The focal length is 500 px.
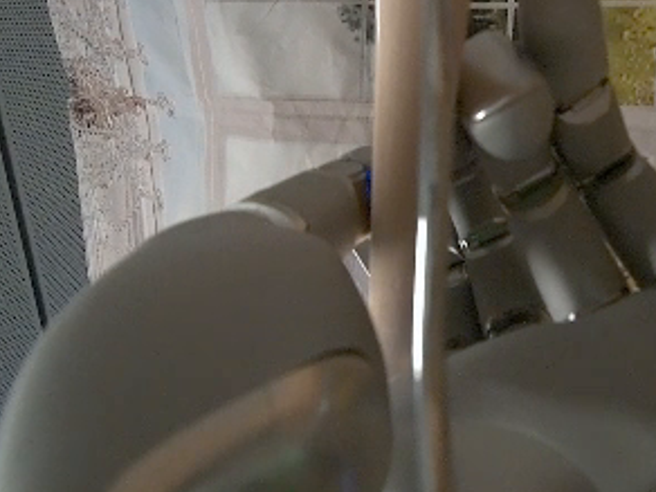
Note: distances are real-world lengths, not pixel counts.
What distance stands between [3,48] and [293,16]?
1157 mm

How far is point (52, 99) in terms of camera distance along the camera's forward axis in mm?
1463

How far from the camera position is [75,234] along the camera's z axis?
5.209 ft

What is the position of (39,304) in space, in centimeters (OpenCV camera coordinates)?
(-71.4, 12.9, 155.0)

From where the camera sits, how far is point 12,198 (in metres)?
1.441

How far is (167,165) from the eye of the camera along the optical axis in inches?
24.81

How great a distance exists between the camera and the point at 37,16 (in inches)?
54.84

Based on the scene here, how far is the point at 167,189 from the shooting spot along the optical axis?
64.0 centimetres

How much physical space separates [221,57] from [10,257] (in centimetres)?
116.9

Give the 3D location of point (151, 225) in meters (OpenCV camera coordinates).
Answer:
(-0.201, -0.026, 0.677)

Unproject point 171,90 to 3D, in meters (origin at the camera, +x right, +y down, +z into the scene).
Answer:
(-0.157, -0.154, 0.580)

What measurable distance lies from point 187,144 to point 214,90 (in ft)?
0.266

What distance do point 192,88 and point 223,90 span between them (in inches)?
1.92

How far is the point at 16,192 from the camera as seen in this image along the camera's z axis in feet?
4.742

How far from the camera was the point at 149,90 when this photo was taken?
60.5 cm

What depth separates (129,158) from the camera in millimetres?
679
